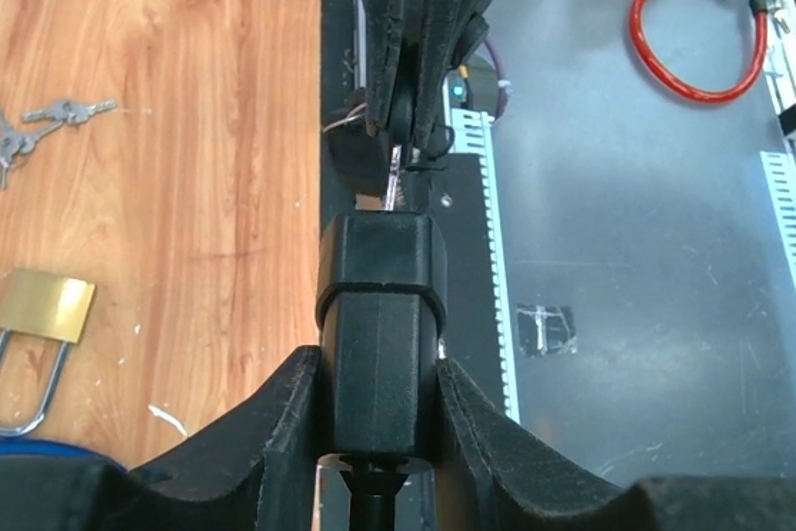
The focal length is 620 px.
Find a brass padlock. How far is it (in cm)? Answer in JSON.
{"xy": [47, 299], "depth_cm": 43.5}
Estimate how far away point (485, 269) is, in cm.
55.1
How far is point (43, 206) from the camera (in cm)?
47.1
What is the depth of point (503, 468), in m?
0.082
